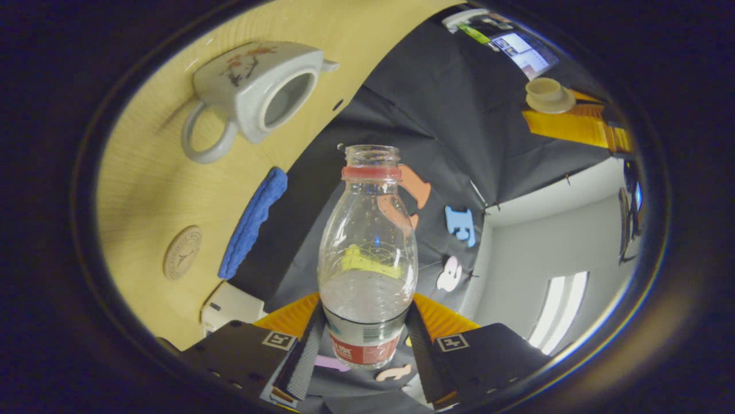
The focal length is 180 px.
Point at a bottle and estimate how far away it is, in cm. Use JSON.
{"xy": [368, 268], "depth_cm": 9.3}
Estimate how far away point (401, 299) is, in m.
0.098
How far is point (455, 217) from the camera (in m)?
1.083
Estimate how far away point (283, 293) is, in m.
0.514
